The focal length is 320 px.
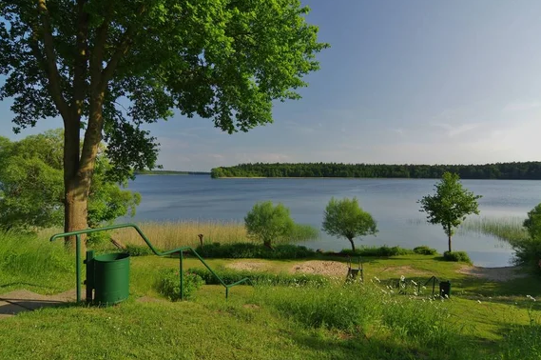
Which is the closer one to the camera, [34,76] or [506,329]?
[506,329]

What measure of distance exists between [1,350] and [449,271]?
65.2 feet

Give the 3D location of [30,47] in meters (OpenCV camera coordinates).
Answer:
(-6.28, -3.48, 8.41)

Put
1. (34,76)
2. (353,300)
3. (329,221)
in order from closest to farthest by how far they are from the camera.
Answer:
(353,300)
(34,76)
(329,221)

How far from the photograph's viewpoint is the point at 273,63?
8.32m

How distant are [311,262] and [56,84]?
16.7m

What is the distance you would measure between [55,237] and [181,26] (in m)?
5.12

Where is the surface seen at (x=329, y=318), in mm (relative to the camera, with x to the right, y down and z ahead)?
(835, 1959, 4565)

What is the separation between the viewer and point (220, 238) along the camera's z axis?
26676mm

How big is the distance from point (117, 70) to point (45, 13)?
1922 mm

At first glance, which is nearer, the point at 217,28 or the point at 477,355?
the point at 477,355

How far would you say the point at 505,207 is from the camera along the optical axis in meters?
52.6

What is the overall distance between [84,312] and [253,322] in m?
2.10

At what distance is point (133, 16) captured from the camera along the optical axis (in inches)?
269

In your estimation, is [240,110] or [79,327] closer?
[79,327]

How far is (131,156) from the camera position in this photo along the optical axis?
10.9 meters

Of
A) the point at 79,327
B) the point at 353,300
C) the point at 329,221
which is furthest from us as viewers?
the point at 329,221

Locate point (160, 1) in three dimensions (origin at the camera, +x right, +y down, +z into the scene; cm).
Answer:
(-209, -338, 609)

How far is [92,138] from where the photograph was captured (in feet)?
26.7

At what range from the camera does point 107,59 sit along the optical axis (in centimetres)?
945

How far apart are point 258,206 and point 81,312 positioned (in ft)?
72.8

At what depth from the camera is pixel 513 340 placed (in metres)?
4.13

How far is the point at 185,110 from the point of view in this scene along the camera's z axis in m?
10.8
